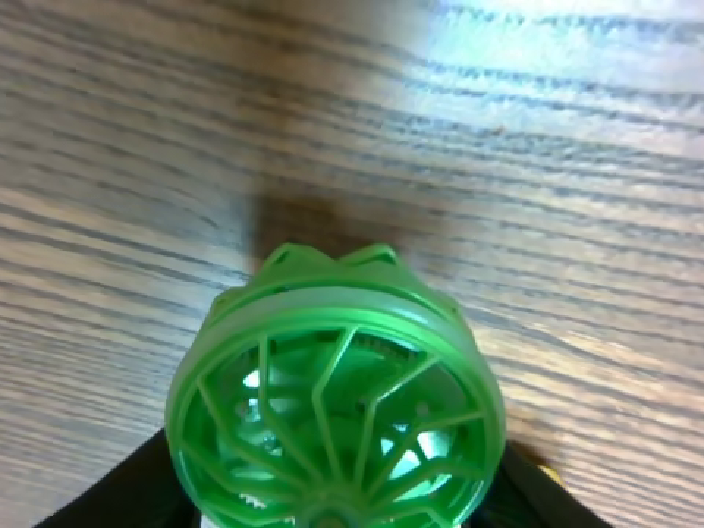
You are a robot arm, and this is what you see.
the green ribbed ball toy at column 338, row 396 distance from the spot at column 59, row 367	9.8cm
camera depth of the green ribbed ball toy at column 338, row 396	7.3cm
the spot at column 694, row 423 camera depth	13.9cm
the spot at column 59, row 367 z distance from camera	12.9cm
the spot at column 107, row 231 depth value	11.0cm
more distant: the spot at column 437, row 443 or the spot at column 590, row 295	The spot at column 590, row 295
